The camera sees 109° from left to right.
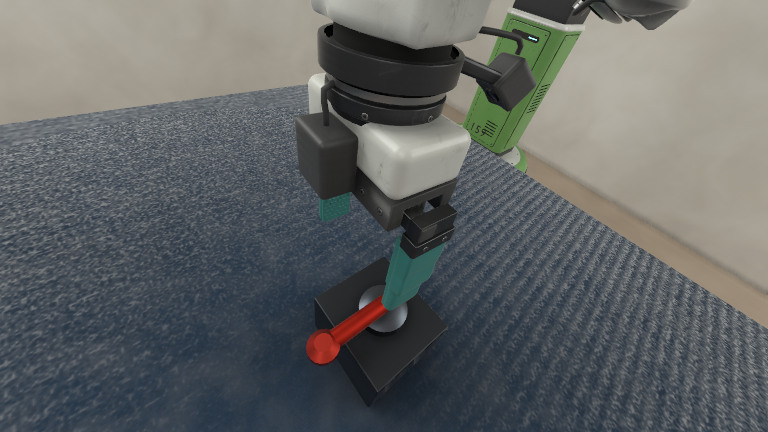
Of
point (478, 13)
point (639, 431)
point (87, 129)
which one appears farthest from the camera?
point (87, 129)

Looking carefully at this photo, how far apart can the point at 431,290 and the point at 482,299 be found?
0.230ft

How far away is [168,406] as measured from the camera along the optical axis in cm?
24.2

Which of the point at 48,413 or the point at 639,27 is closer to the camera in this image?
the point at 48,413

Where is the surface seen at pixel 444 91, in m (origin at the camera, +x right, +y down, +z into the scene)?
(0.027, -0.055, 0.122)

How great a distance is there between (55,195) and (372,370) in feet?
1.589

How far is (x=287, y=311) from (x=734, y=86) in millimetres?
2213

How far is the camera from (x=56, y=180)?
38.9 centimetres

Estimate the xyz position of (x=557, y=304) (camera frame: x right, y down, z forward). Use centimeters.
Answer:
(24.1, 12.3, 38.1)

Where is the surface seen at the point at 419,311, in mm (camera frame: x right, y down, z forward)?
(35, 94, 271)

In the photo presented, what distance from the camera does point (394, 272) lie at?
6.88 inches

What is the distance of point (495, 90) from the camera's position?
0.167 m

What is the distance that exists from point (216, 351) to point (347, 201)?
202mm

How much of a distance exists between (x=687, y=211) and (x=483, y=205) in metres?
1.971

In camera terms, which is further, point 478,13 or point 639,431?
point 639,431

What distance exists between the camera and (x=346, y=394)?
269 millimetres

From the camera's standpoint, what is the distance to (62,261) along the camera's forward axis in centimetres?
31.3

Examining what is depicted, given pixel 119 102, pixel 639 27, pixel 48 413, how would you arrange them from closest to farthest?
pixel 48 413, pixel 119 102, pixel 639 27

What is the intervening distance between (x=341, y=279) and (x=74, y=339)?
26.2 centimetres

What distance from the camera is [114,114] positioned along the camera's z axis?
1.687 ft

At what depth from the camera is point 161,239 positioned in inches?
13.86

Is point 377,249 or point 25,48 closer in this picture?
point 377,249

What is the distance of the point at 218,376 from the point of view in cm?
26.2
